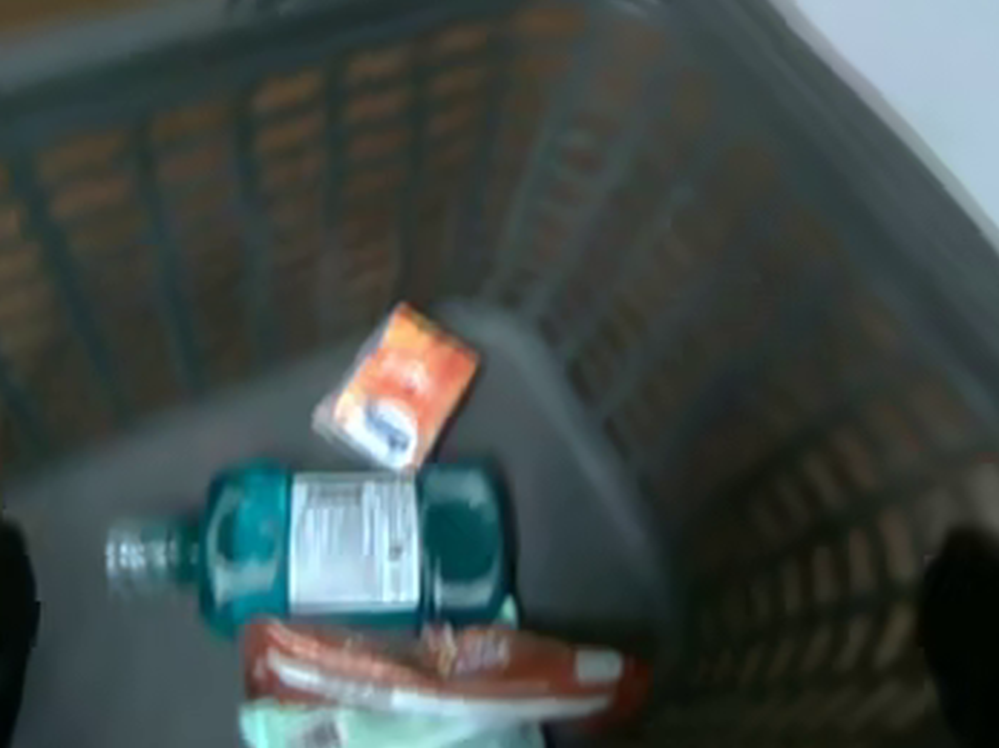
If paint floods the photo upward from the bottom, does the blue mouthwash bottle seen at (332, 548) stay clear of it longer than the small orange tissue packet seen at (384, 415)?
no
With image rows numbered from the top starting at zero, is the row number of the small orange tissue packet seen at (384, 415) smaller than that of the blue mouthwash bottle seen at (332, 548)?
yes
